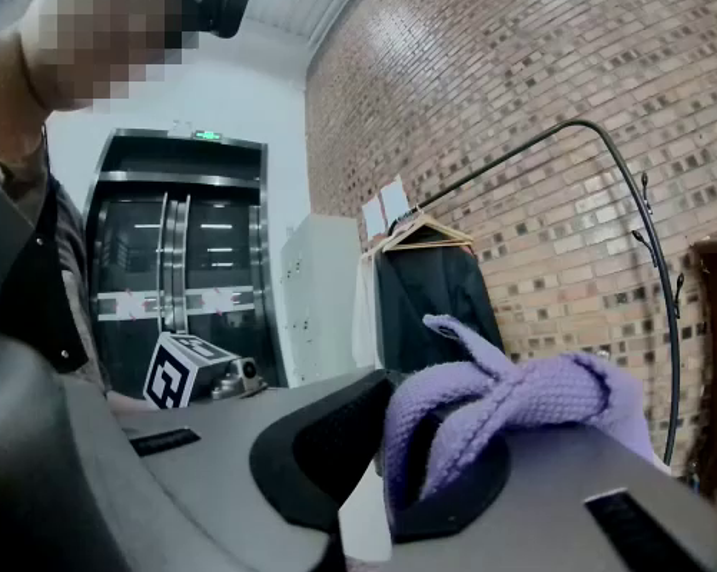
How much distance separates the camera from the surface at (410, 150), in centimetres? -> 118.4cm
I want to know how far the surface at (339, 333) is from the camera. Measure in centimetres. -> 151.1cm
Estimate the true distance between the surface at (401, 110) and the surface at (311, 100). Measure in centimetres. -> 227.7cm
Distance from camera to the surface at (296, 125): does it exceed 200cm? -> yep
